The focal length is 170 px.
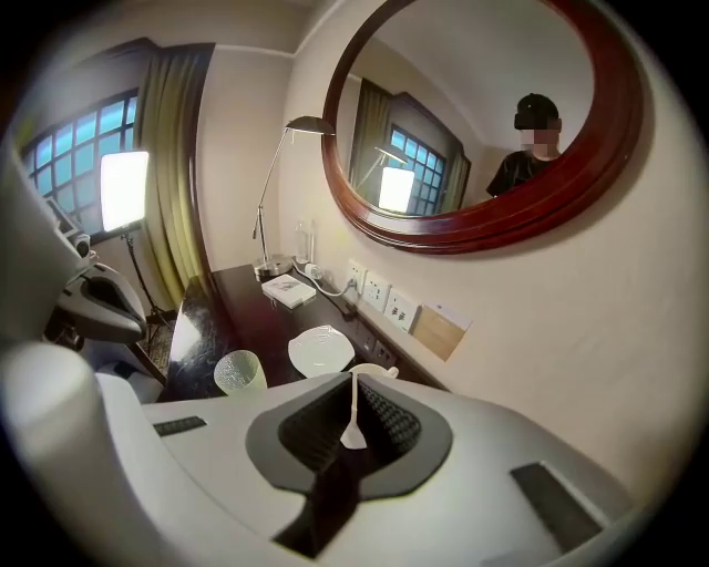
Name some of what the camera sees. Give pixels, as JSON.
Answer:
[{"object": "paned window", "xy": [78, 145]}]

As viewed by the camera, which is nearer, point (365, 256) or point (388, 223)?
point (388, 223)

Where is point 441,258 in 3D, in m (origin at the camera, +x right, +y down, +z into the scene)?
(0.160, -0.053, 0.294)

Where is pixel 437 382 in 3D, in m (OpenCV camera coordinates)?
(0.188, 0.225, 0.337)

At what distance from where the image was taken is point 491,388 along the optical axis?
240 mm

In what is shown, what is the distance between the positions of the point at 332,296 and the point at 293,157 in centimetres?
85.2

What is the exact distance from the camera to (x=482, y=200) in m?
0.198

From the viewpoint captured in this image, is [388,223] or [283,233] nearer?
[388,223]

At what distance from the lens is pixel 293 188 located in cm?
85.3

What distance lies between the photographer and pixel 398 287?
0.397m

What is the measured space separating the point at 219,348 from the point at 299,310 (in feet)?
0.813

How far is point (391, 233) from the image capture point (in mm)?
346

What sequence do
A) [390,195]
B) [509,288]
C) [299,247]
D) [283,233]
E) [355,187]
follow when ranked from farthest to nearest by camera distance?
[283,233], [299,247], [355,187], [390,195], [509,288]

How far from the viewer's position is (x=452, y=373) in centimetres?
31.0

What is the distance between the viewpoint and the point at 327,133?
299mm

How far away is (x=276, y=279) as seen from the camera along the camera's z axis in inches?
23.89

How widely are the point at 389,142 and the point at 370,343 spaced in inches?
19.48

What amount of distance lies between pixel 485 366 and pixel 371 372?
21.7 centimetres
